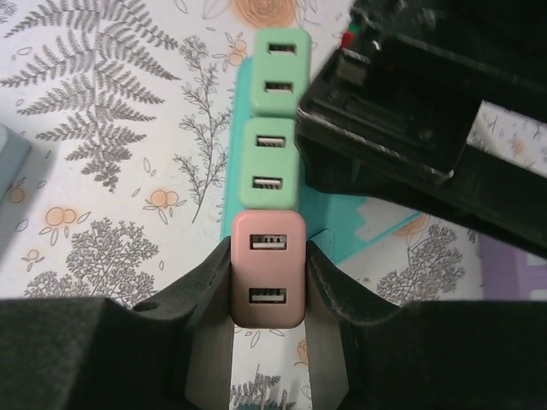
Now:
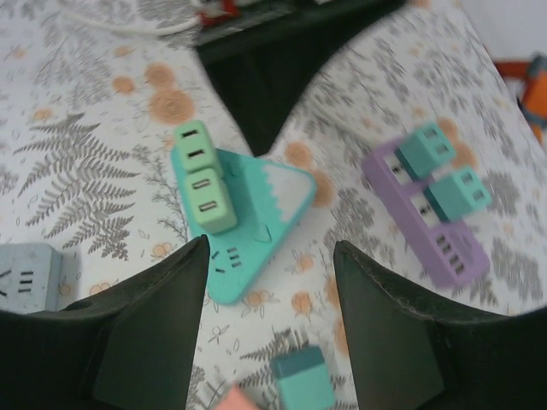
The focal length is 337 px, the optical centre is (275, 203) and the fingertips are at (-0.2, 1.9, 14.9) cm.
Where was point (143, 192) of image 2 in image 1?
[172, 108]
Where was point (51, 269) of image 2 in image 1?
[4, 159]
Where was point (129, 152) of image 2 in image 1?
[178, 41]
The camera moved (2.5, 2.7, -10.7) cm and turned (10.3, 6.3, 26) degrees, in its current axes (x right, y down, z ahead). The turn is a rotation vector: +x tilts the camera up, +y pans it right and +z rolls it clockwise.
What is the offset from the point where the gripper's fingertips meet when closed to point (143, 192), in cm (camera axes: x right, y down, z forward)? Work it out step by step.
Match in image 1: (172, 108)
Lens distortion: small
With the camera's turn undone = (172, 108) rotated by (-10.3, -6.3, -26) degrees = (115, 230)
Shift in y = 230 - 192 = 38 px
Pixels from centre = 230 - 203 = 27 px
Depth = (focal length × move down - pixels from centre × move ahead) / shift = (337 × 2.7 - 27 × (-10.7)) / 38 = (909.9 - (-288.9)) / 38 = 1198.8 / 38 = 31.5 cm
Right of the camera = (x - centre x) × depth / focal length = (143 - 275) × 31.5 / 337 = -12.3 cm
Down from the camera = (y - centre y) × depth / focal length = (192 - 203) × 31.5 / 337 = -1.0 cm
From the fingertips = (right, down, depth) - fingertips = (-12.3, -1.0, 31.5) - (-0.2, 1.9, 14.9) = (-12.1, -2.9, 16.6) cm
Is that point where the fingertips would close? no
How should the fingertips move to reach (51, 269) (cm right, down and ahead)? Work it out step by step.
Match in image 1: (4, 159)
Lens distortion: small
With the camera's turn undone = (4, 159) rotated by (-10.3, -6.3, -26) degrees = (-47, 365)
Shift in x = -47 - 51 = -98 px
Pixels from centre = -47 - 275 = -322 px
Depth = (focal length × move right - pixels from centre × move ahead) / shift = (337 × 2.5 - (-322) × (-10.7)) / (-98) = (842.5 - 3445.4) / (-98) = -2602.9 / (-98) = 26.6 cm
Right of the camera ≈ -17.9 cm
Down from the camera ≈ 5.3 cm
From the fingertips = (right, down, depth) - fingertips = (-17.9, 5.3, 26.6) - (-0.2, 1.9, 14.9) = (-17.7, 3.4, 11.7) cm
Is that point where the fingertips would close? no
